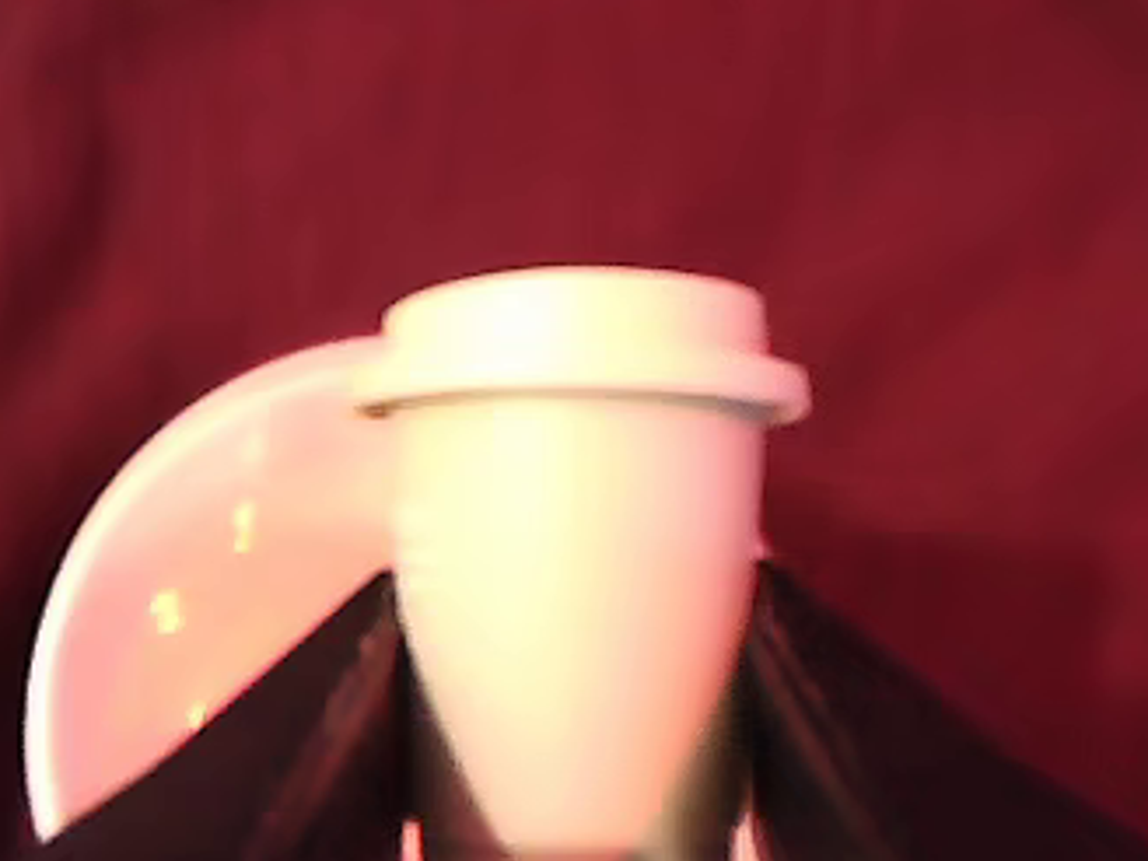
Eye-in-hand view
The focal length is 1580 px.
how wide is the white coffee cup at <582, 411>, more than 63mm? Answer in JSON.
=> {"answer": false}
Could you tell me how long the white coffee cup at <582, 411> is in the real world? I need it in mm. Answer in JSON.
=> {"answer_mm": 37}
